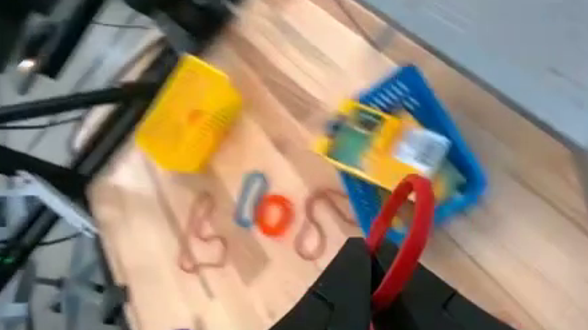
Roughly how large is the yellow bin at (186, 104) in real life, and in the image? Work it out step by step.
Real size: about 15.5 cm
Edges: (159, 165), (219, 71)
Size in pixels = sqrt((219 - 159)^2 + (165 - 71)^2) = 112 px
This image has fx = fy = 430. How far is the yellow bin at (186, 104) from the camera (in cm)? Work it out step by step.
Distance = focal length * real size / size in pixels = 430 * 15.5 / 112 = 59.5 cm
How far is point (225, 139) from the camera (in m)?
0.616
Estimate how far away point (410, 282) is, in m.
0.079
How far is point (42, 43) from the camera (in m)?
0.917
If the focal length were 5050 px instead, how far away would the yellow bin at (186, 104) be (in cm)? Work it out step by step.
Distance = focal length * real size / size in pixels = 5050 * 15.5 / 112 = 698.9 cm
